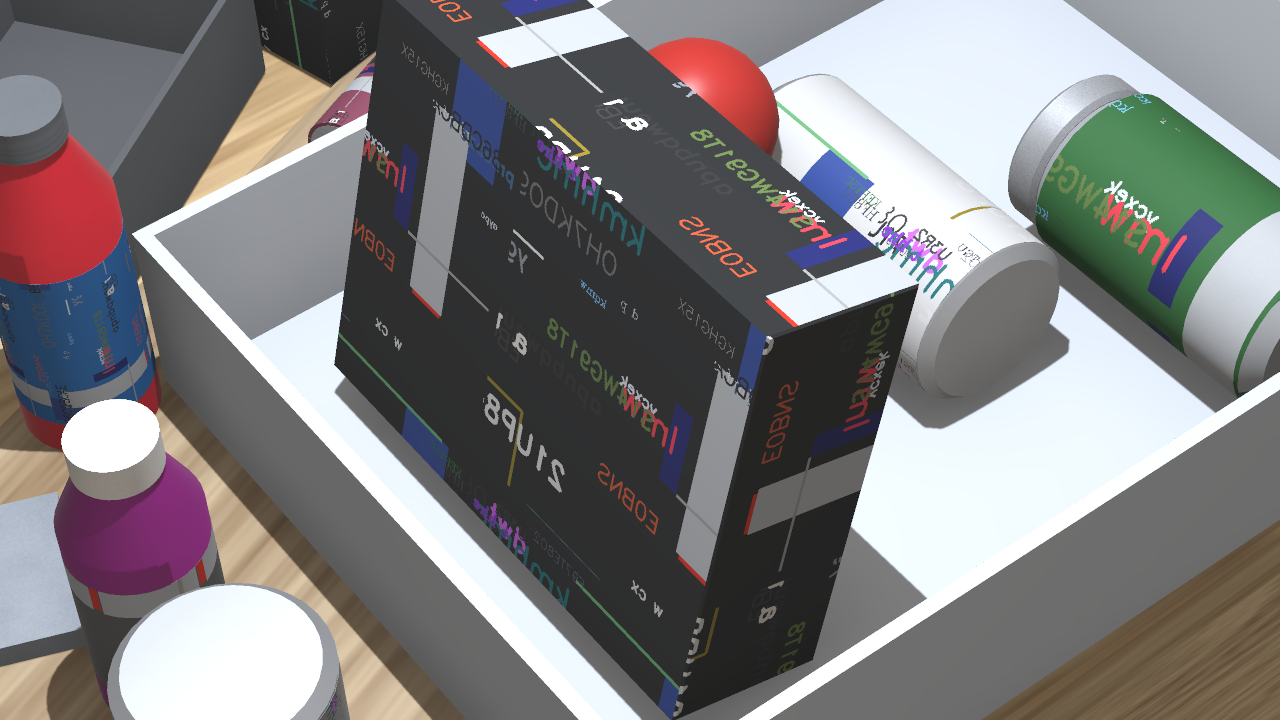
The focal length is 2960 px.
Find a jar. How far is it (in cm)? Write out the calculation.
Position in the image: (1159, 223)
Endpoints: (1114, 298), (1231, 152)
Span in the image = √((1231 - 1114)² + (298 - 152)²) = 187 px
Real span ≈ 6.6 cm
Distance from the camera = focal length · real span / span in the image = 2960 · 6.6 / 187 = 104.5 cm
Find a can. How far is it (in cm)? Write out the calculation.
Position in the image: (926, 233)
Endpoints: (775, 147), (1028, 353)
Span in the image = √((1028 - 775)² + (353 - 147)²) = 326 px
Real span ≈ 11.7 cm
Distance from the camera = focal length · real span / span in the image = 2960 · 11.7 / 326 = 106.2 cm
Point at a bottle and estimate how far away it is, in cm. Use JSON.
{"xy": [64, 270], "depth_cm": 99.8}
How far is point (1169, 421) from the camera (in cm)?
105.0
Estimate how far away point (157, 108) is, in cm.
110.8
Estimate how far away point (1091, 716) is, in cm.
188.1
